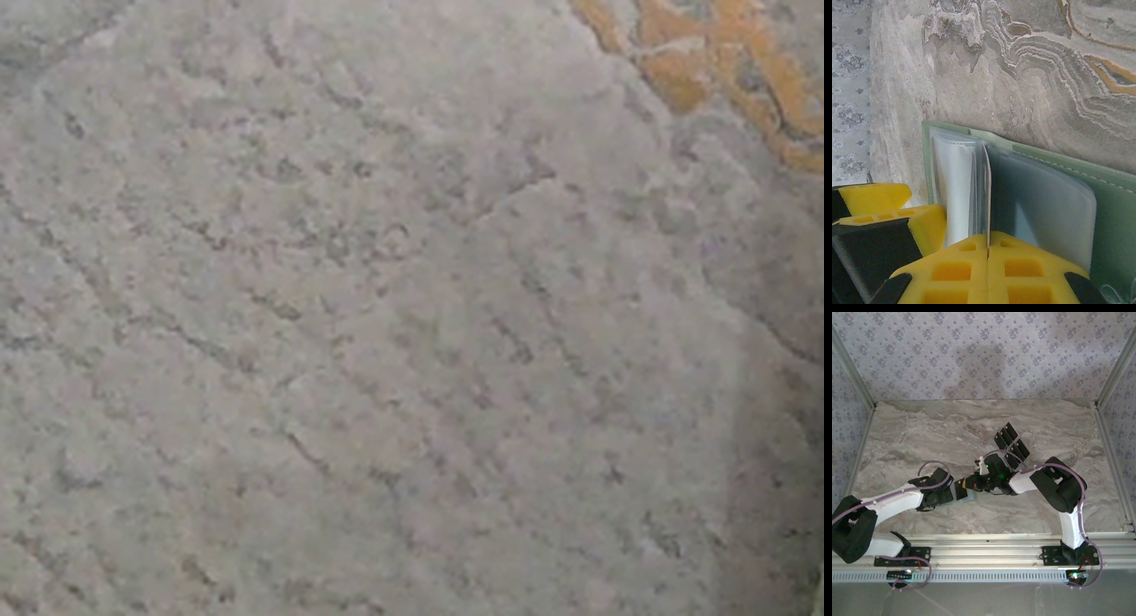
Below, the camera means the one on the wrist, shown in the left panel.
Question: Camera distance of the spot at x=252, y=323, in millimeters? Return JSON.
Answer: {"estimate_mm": 98}

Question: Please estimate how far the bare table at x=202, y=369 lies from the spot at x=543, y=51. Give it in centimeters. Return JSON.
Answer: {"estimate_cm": 3.6}

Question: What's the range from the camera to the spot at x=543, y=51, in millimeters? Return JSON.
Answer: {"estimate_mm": 93}

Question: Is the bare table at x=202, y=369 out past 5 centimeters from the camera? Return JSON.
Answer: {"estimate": true}

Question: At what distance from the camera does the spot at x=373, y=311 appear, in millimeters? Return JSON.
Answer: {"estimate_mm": 97}

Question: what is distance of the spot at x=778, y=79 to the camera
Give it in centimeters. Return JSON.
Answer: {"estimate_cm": 9.1}

